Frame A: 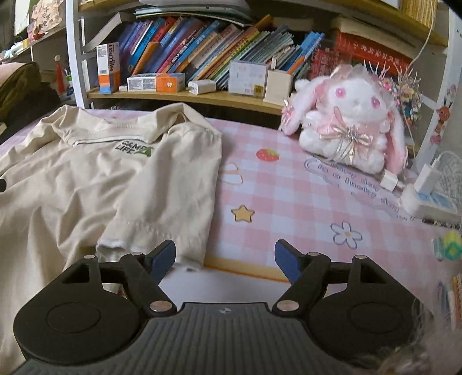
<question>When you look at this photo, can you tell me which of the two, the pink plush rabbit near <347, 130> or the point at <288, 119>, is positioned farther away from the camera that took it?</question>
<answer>The point at <288, 119> sits farther back.</answer>
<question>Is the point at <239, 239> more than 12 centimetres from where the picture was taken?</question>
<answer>Yes.</answer>
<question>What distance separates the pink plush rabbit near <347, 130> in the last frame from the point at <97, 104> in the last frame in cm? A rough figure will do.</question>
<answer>It comes to 64 centimetres.</answer>
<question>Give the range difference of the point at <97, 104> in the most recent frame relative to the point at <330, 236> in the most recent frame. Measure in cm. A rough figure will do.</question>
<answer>Something like 31 centimetres.</answer>
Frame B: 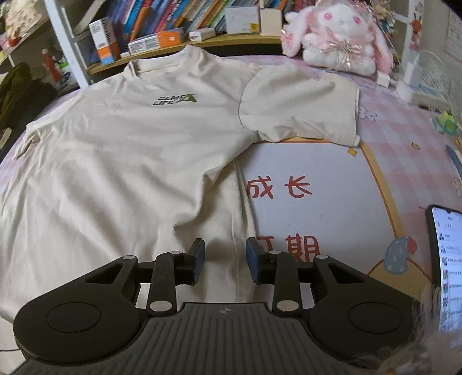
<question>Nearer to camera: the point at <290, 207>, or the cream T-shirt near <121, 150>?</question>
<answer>It's the point at <290, 207>.</answer>
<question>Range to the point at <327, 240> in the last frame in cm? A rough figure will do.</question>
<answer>I'd say 16 centimetres.</answer>
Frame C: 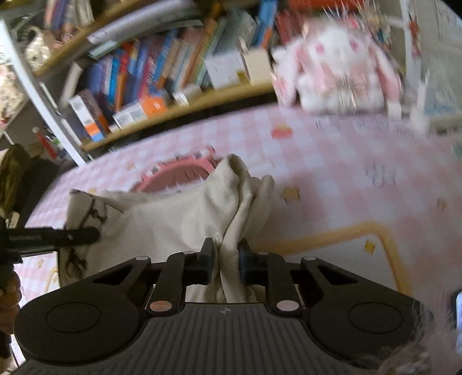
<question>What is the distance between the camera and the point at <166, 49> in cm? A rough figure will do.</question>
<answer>Roughly 40 centimetres.</answer>
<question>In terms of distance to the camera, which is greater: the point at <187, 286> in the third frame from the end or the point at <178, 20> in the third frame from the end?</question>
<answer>The point at <178, 20> in the third frame from the end sits farther back.</answer>
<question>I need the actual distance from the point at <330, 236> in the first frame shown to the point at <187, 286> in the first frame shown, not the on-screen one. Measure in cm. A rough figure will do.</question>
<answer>Estimated: 16 centimetres.</answer>
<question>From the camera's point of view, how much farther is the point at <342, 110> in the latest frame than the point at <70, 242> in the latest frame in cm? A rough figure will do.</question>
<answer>That's about 14 centimetres.</answer>
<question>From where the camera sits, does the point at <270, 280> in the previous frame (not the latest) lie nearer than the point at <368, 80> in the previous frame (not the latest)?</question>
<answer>Yes.</answer>
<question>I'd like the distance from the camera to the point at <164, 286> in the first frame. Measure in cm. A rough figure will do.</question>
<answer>The depth is 17 centimetres.</answer>
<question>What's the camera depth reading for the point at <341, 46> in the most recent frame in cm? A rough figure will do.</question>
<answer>Estimated at 24 centimetres.</answer>
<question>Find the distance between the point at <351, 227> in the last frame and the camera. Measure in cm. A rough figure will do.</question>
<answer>Depth: 18 centimetres.</answer>
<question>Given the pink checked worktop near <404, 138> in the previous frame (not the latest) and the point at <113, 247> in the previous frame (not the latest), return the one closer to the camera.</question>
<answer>Should be the point at <113, 247> in the previous frame (not the latest).</answer>
